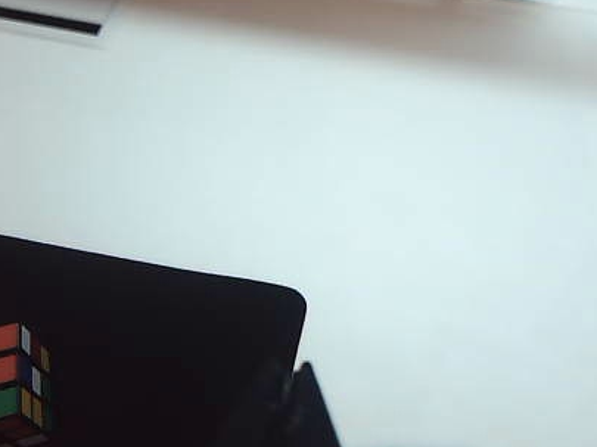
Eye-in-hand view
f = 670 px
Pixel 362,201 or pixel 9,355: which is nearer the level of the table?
Pixel 362,201 is lower.
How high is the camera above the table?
The camera is at 464 millimetres.
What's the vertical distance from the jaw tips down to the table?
The drop is 365 millimetres.
